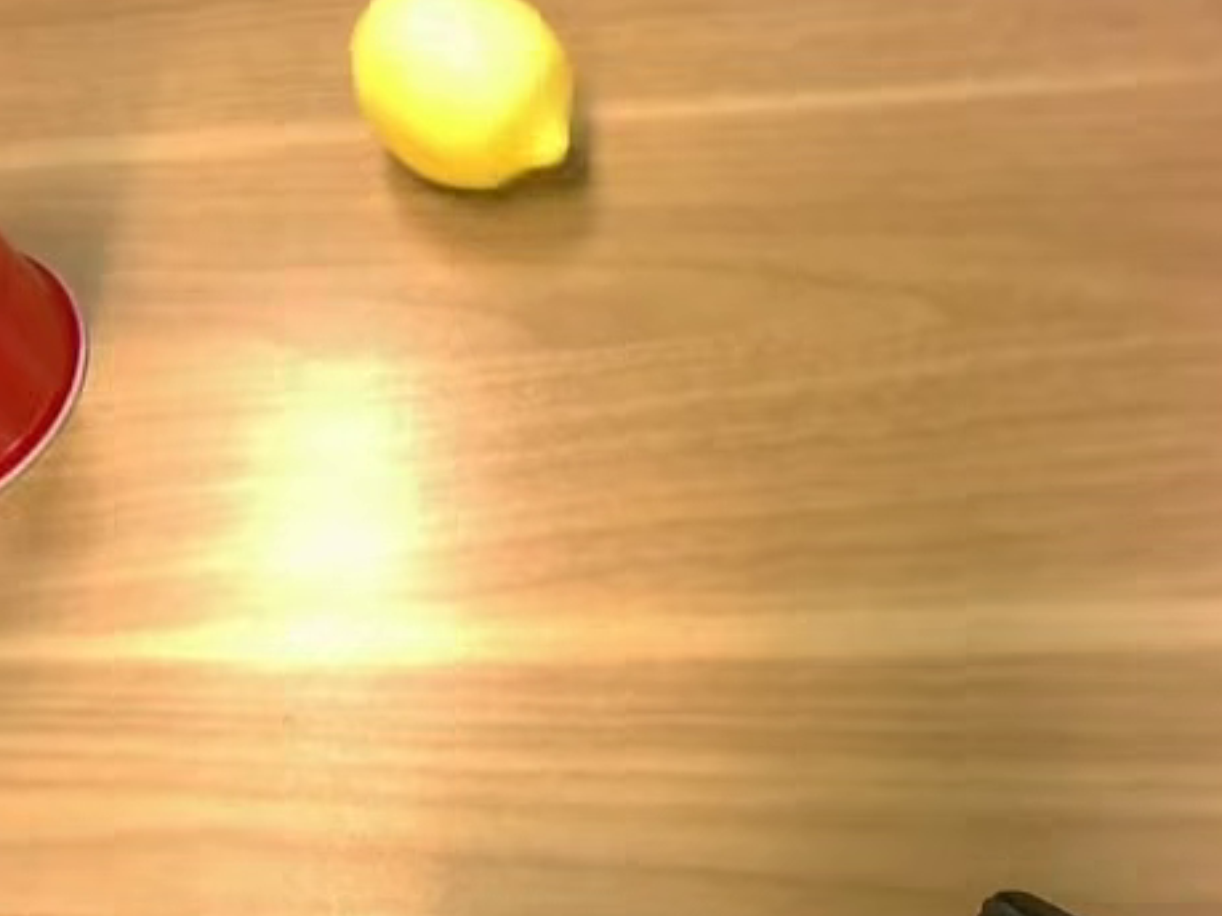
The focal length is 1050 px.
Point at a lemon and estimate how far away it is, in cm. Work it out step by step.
Location: (461, 78)
Edges: (352, 81), (573, 81)
Size in pixels = 573 − 352 = 221 px
Actual size ≈ 5.8 cm
Depth = focal length × actual size / size in pixels = 1050 × 5.8 / 221 = 27.6 cm
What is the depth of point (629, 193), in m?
0.288
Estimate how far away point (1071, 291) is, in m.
0.261
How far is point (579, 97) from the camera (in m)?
0.304
